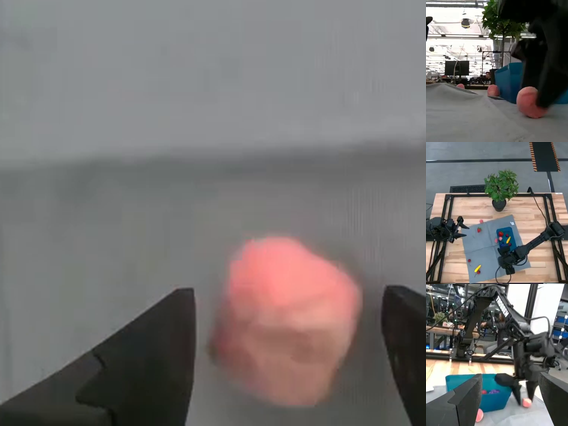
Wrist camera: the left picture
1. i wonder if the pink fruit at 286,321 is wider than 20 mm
yes
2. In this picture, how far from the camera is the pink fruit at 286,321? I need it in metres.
0.104 m
